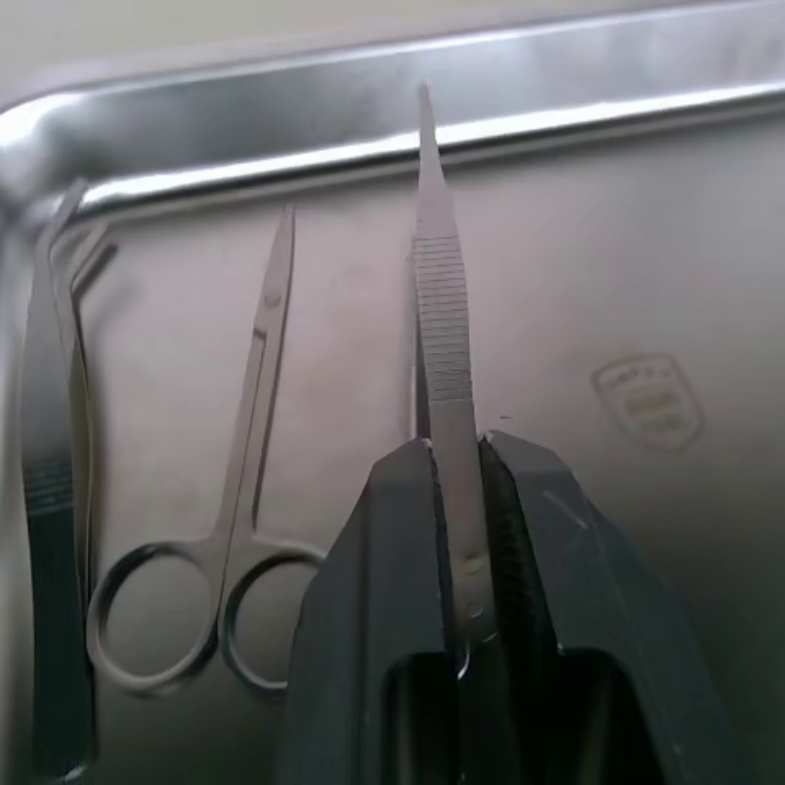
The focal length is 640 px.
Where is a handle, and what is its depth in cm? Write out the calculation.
Pixel: (201, 555)
Edges: (154, 543), (154, 694)
Span in the image = 694 - 543 = 151 px
Real span ≈ 2.6 cm
Distance = focal length * real span / span in the image = 640 * 2.6 / 151 = 11.0 cm
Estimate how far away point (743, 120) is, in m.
0.185
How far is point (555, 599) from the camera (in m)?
0.062
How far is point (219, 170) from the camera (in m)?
0.164
